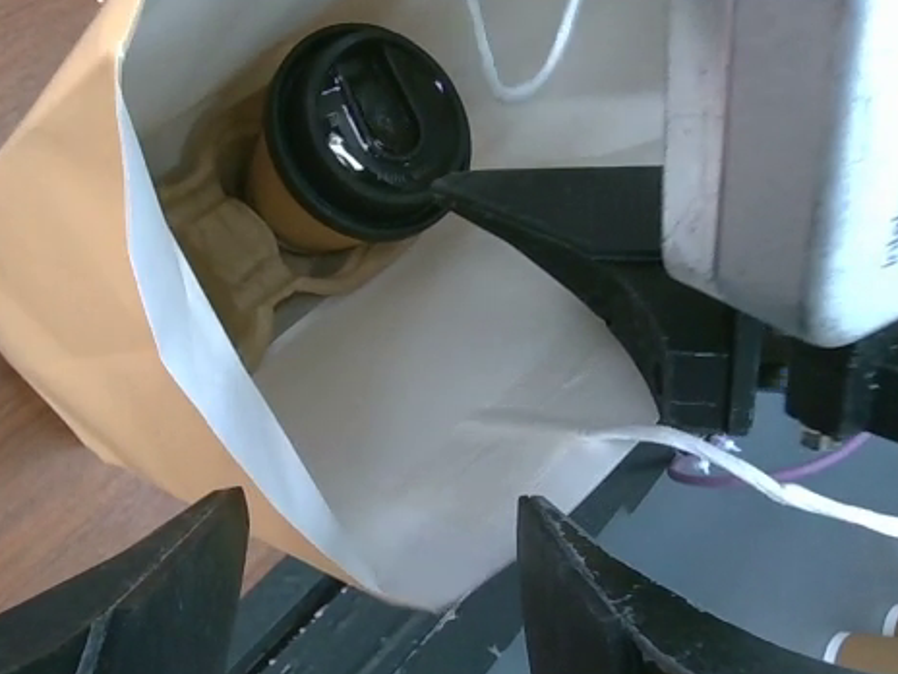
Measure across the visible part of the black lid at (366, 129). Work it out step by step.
True size ≈ 8.2 cm
Opposite edges: (321, 222), (410, 43)
Size in pixels = √((410 - 321)² + (222 - 43)²) = 200 px
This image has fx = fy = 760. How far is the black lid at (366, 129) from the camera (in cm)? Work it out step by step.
Depth = focal length × true size / size in pixels = 760 × 8.2 / 200 = 31.2 cm
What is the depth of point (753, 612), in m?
0.617
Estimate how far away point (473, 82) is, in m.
0.330
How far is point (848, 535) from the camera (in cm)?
70.0
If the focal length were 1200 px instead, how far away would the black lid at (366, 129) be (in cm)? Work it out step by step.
Depth = focal length × true size / size in pixels = 1200 × 8.2 / 200 = 49.2 cm
